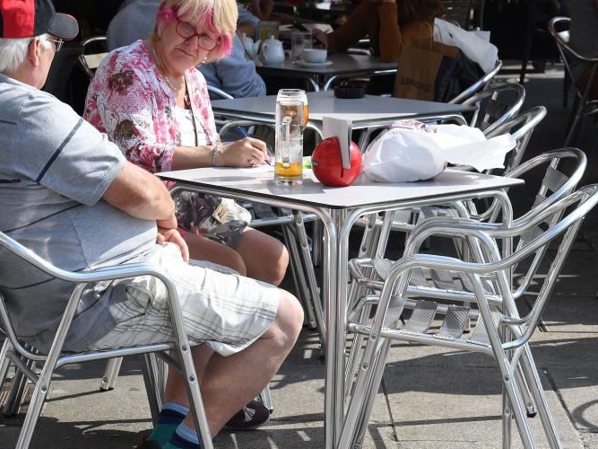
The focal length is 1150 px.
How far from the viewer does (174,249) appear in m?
3.05

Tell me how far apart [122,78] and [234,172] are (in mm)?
503

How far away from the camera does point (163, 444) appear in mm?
2980

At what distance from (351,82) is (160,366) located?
2441 mm

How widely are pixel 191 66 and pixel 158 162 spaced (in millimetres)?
352

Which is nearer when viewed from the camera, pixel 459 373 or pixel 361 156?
pixel 361 156

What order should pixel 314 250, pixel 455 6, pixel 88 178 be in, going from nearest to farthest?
pixel 88 178 < pixel 314 250 < pixel 455 6

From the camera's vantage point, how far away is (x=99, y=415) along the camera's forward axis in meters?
3.64

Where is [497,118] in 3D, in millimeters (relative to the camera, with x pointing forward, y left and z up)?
(4661, -806, 432)

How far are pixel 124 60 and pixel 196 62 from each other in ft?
0.74

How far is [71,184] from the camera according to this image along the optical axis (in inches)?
106

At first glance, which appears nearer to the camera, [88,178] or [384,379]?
[88,178]

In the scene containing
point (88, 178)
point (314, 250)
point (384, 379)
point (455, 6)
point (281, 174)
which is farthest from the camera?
point (455, 6)

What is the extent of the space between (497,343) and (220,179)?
0.91 meters

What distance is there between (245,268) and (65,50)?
92.8 inches

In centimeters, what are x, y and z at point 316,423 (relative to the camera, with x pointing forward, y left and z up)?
(361, -6, -62)

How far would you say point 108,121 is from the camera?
11.6 ft

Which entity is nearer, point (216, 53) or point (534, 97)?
point (216, 53)

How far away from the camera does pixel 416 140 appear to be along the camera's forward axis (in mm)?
3191

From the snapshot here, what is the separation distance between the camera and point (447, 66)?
207 inches

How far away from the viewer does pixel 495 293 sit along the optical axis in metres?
3.35

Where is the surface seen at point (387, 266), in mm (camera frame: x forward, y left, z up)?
(3344, -259, -122)

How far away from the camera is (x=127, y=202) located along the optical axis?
2781mm
